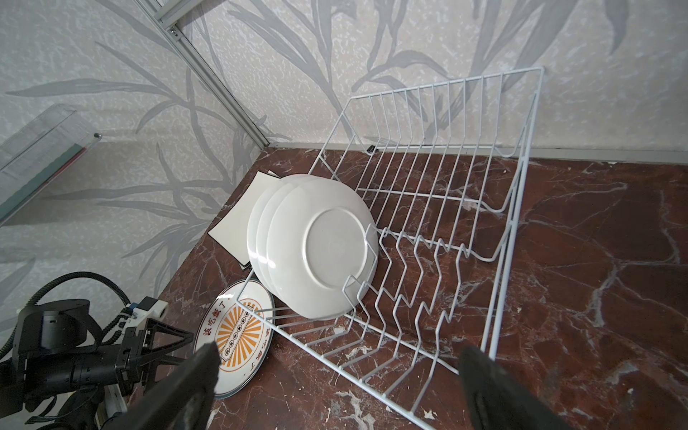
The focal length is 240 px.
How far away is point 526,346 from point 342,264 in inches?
9.55

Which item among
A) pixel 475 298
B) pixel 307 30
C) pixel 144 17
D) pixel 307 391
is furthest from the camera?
pixel 144 17

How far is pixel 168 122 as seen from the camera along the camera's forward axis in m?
0.67

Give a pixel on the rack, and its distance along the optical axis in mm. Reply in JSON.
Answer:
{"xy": [446, 223], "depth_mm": 407}

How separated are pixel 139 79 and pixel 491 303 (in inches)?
34.23

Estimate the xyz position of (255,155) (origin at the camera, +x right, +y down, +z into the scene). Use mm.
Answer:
(-297, -213, 897)

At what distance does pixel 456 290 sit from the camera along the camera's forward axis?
35.1 cm

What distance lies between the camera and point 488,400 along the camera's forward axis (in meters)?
0.08

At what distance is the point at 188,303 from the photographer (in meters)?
0.60

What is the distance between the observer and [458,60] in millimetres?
386

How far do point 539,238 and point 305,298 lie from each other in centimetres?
33.6

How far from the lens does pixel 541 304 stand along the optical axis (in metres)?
0.30

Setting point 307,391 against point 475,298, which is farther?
point 307,391

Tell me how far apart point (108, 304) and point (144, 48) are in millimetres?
628

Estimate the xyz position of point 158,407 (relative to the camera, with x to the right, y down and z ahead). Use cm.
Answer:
(-4.7, 4.8, 6.4)

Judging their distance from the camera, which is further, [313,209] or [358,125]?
[358,125]

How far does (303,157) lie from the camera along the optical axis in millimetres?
718

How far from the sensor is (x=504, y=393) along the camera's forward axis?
0.07 metres
